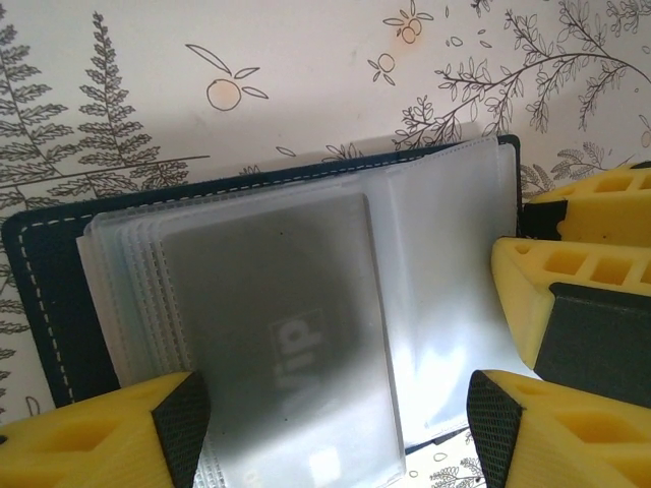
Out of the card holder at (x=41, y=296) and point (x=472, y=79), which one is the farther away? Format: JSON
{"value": "point (x=472, y=79)"}

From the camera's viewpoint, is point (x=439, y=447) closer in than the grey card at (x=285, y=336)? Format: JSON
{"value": false}

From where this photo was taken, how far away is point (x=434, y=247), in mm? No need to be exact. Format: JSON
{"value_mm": 134}

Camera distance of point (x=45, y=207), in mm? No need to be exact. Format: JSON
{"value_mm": 85}

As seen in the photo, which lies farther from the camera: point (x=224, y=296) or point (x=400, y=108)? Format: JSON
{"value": "point (x=400, y=108)"}

